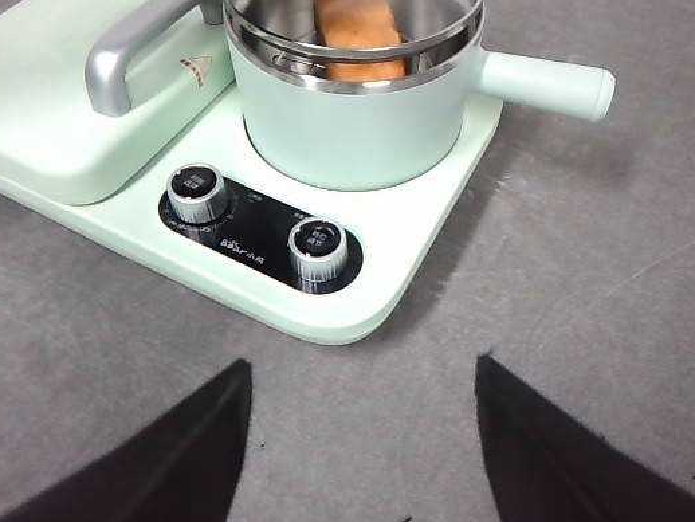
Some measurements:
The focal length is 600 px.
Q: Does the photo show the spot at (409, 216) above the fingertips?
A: yes
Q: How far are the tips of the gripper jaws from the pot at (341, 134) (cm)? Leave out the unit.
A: 24.0
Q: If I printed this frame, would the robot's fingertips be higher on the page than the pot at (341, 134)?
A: no
